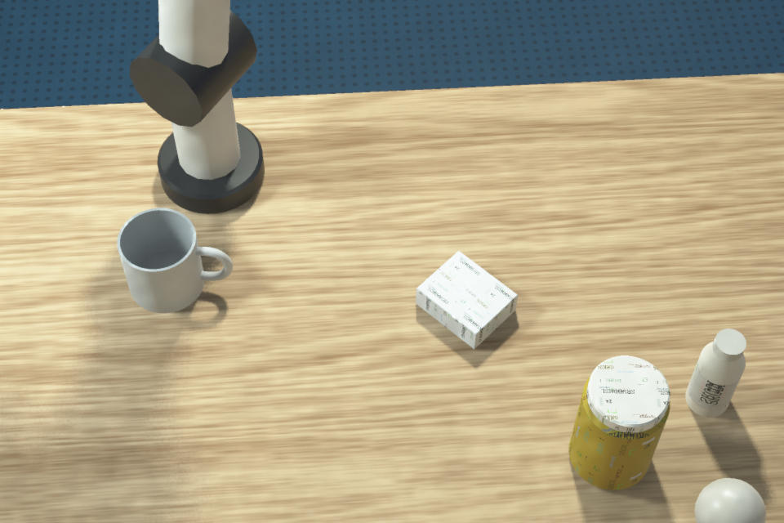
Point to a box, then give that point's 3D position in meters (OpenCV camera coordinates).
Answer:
(466, 299), at (0.080, 0.041, 1.395)

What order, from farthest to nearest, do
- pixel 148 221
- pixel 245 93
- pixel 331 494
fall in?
pixel 245 93 > pixel 148 221 > pixel 331 494

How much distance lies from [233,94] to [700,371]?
1.37 meters

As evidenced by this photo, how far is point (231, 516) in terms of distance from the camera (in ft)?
4.21

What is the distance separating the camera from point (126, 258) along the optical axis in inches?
53.63

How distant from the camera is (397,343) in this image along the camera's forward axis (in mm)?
1398

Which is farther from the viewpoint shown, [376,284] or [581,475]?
[376,284]

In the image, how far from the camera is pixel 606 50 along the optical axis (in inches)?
99.46

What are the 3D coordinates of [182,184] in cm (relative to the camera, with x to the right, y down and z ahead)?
(-23.9, -8.8, 147.7)

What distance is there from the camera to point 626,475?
1.27 m

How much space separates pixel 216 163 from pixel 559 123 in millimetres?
423

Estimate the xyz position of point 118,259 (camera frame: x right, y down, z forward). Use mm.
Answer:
(-308, -2, 1460)

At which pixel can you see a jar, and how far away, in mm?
[619, 422], 1193 mm

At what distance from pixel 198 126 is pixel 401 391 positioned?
36.1 centimetres

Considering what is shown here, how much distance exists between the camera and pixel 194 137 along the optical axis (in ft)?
4.67

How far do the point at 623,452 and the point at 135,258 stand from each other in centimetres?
57.6

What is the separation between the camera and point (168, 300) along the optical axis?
1399mm

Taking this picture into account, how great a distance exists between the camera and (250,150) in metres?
1.51

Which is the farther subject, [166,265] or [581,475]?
[166,265]
